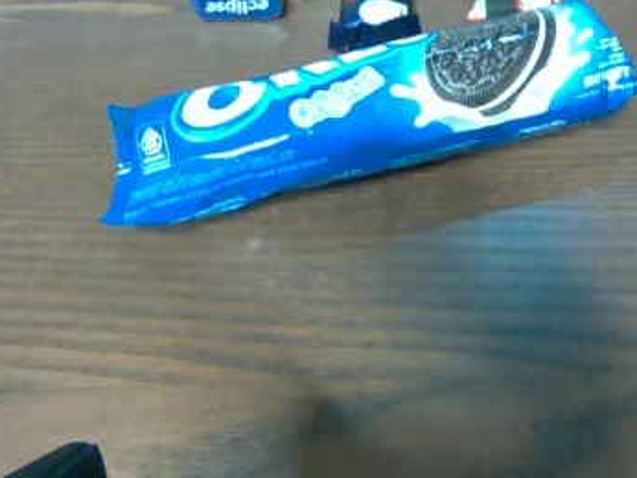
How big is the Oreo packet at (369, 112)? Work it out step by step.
Physical size ≈ 17.0 cm
Edge pixels: (119, 170), (625, 54)
Apparent size = √((625 − 119)² + (170 − 54)²) = 519 px
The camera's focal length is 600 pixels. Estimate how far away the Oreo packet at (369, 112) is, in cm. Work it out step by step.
Depth = focal length × physical size ÷ apparent size = 600 × 17.0 ÷ 519 = 19.7 cm
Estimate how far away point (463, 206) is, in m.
0.216
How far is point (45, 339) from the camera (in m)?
0.203
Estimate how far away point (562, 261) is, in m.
0.203
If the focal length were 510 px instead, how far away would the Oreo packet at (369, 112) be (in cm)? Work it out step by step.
Depth = focal length × physical size ÷ apparent size = 510 × 17.0 ÷ 519 = 16.7 cm
